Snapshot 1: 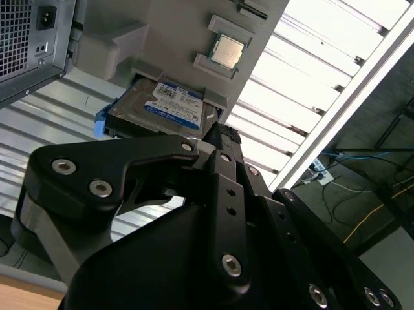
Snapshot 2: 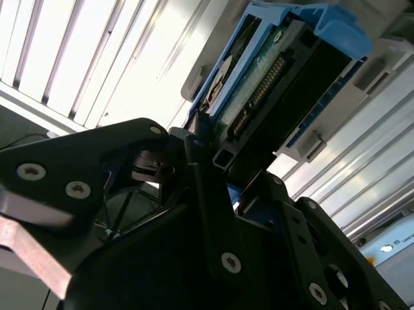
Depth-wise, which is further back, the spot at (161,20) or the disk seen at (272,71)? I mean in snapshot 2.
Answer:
spot at (161,20)
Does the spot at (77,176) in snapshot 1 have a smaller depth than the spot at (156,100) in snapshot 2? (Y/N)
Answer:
Y
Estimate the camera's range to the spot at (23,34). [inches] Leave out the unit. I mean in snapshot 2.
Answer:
12.4
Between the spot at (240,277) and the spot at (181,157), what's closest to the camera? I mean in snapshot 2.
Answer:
spot at (240,277)
